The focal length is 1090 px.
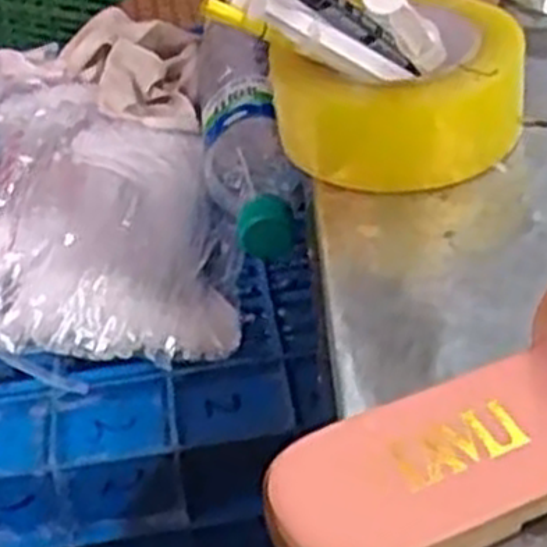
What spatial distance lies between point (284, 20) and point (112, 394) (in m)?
0.212

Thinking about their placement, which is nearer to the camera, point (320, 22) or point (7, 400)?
point (320, 22)

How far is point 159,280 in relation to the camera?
0.603m

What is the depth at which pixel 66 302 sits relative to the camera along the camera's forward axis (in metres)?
0.581

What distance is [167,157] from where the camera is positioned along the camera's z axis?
693 millimetres

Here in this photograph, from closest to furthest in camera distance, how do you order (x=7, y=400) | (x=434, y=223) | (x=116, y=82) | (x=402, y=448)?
1. (x=402, y=448)
2. (x=434, y=223)
3. (x=7, y=400)
4. (x=116, y=82)

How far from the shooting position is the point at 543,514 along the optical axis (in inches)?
13.80

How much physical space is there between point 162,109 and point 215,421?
0.252 meters

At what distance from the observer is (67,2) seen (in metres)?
1.598

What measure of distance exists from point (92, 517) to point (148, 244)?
15.4cm

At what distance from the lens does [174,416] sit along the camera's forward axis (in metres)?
0.558

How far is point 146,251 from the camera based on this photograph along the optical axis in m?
0.623

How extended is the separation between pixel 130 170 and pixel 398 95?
9.51 inches

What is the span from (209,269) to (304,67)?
0.159m

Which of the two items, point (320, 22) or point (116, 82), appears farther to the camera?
point (116, 82)

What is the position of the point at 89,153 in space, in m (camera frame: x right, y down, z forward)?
(-0.117, -0.076, 0.691)

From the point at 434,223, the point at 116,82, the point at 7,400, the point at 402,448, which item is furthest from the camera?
the point at 116,82

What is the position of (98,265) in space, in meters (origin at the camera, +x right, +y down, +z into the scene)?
(-0.096, -0.005, 0.604)

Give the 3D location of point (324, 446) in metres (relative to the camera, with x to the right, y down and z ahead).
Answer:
(0.017, 0.057, 0.368)

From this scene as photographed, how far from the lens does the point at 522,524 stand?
13.73 inches

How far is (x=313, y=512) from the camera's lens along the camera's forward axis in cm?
35.0

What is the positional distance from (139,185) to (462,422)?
35.4 cm
